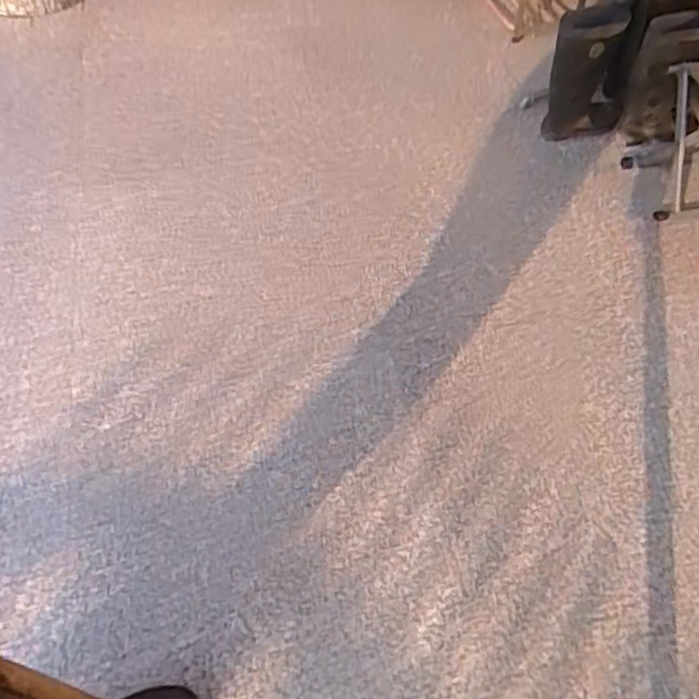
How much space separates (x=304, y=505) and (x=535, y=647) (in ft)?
1.393

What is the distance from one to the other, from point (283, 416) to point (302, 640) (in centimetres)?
38.0

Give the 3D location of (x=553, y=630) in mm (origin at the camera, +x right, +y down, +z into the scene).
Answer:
(318, 434, 1042)

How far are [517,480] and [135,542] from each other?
25.79 inches

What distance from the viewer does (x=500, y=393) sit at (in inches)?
50.37

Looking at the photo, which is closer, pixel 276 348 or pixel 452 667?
pixel 452 667

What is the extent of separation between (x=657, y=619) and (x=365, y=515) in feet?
1.613

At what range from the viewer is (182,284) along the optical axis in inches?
56.03

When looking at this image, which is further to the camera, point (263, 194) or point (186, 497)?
point (263, 194)

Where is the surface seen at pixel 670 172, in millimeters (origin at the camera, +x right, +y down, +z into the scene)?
(831, -458, 1632)

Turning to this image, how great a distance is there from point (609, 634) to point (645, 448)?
34.6 centimetres

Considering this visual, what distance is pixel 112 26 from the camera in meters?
2.004

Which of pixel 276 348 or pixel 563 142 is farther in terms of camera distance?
pixel 563 142

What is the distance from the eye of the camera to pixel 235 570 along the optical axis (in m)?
1.087

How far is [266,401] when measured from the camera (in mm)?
1255

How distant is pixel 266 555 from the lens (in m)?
1.098

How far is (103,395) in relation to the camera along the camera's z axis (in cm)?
127.2

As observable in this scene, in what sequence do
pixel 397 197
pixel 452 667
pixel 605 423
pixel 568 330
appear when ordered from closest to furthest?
pixel 452 667 → pixel 605 423 → pixel 568 330 → pixel 397 197

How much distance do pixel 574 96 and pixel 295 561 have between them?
4.257ft

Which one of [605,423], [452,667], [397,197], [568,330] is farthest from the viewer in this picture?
[397,197]

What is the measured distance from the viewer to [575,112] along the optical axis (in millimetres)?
1655

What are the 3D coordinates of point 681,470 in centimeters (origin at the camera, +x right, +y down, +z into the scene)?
(60.8, 22.0, 119.4)

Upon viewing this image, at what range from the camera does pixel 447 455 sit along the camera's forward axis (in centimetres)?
120.2
